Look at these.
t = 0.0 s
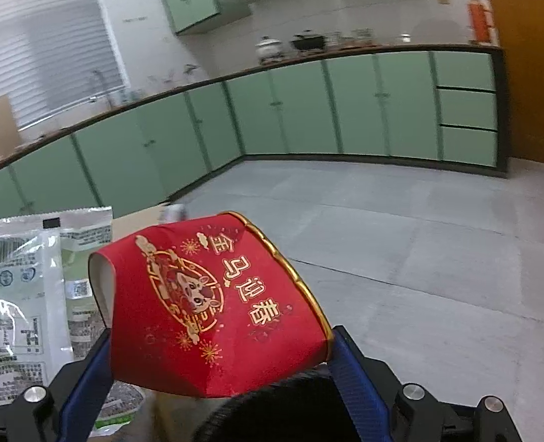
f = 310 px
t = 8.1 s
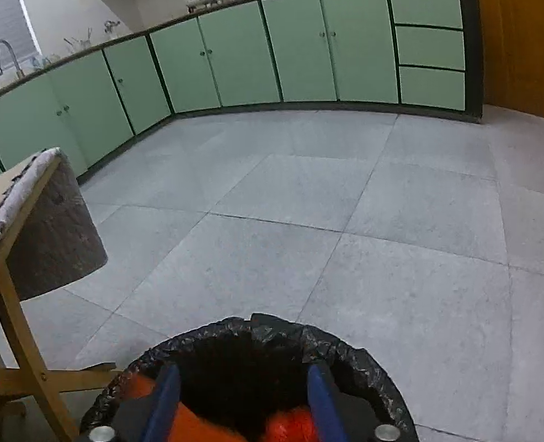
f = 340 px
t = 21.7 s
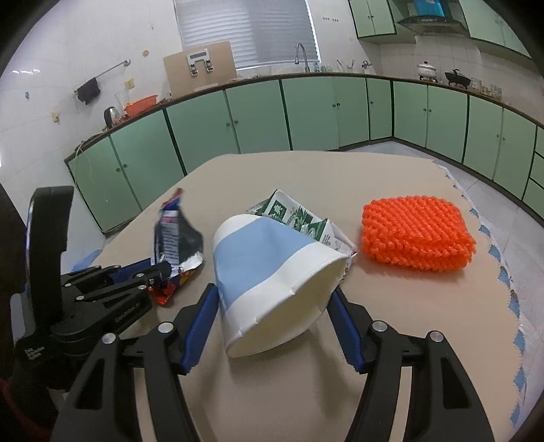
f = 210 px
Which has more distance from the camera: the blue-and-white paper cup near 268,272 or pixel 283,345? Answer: Pixel 283,345.
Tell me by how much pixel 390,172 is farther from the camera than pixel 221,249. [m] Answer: 0.18m.
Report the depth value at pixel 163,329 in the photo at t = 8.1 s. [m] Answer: 0.77m.
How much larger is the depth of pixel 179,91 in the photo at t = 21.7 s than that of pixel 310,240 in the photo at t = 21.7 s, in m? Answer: 1.12m.
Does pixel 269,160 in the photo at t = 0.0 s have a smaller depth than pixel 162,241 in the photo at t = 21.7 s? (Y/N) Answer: N.
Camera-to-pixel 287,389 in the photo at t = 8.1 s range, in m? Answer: 0.32m.
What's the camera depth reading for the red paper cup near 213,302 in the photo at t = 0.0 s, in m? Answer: 0.11m.
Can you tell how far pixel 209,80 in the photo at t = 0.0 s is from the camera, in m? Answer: 2.34m.
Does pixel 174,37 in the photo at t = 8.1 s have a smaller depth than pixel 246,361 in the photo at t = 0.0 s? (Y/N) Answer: N.
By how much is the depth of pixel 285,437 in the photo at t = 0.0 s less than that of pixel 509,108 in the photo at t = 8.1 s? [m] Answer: 1.41m.
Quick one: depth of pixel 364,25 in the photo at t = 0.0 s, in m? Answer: 2.01m.
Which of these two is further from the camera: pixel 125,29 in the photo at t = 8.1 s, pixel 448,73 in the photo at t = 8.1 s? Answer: Pixel 125,29 in the photo at t = 8.1 s.
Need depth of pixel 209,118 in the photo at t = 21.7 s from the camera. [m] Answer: 1.26m.
